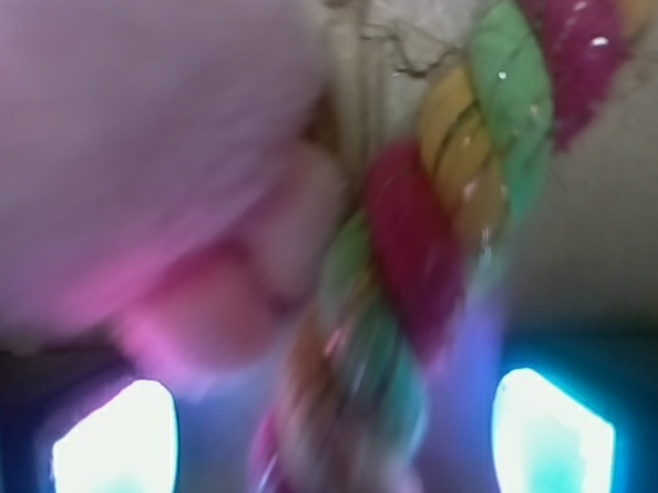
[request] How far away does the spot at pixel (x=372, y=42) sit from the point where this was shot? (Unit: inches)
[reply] 2.3
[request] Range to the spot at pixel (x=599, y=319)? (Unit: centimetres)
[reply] 6.2
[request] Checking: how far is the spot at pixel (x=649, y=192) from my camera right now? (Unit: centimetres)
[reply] 5.9
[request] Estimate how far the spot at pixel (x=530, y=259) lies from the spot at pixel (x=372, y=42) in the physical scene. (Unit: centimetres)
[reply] 3.9
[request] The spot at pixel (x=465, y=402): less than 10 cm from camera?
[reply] Yes.
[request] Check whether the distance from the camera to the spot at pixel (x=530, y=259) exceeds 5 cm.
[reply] Yes.
